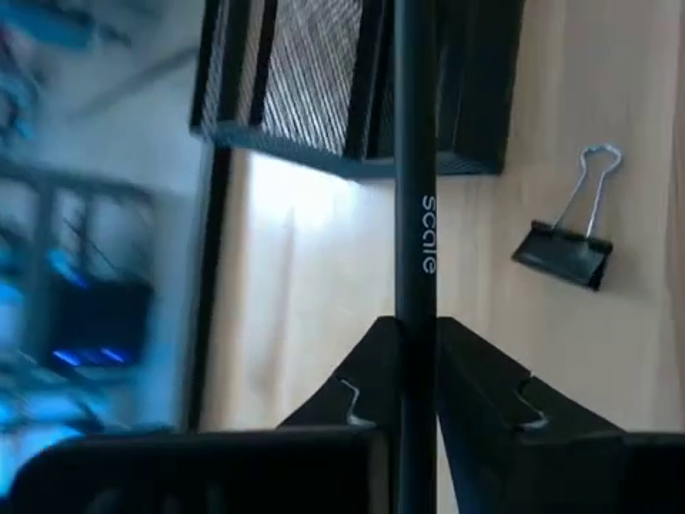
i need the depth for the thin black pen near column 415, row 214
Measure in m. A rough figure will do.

0.09 m

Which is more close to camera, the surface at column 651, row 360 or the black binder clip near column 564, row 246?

the surface at column 651, row 360

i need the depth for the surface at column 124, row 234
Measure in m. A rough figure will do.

2.56 m

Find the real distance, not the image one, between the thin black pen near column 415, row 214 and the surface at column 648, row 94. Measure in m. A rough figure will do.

0.14 m

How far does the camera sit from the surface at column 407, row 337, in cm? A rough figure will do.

9 cm

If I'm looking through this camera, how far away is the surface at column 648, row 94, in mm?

171 mm

